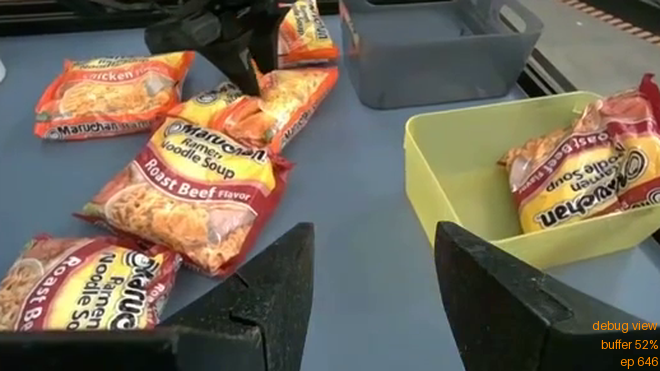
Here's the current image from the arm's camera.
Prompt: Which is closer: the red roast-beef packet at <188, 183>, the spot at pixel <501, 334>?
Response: The spot at pixel <501, 334>

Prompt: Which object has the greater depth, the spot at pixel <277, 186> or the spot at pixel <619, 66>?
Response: The spot at pixel <619, 66>

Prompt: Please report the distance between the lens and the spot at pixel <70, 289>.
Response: 24 centimeters

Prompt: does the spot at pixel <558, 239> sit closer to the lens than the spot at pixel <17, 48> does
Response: Yep

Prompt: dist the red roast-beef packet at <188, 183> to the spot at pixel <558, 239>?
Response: 25 centimeters

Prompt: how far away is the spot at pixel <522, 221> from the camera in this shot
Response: 32 centimeters

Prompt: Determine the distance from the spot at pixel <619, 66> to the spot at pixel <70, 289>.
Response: 254 centimeters

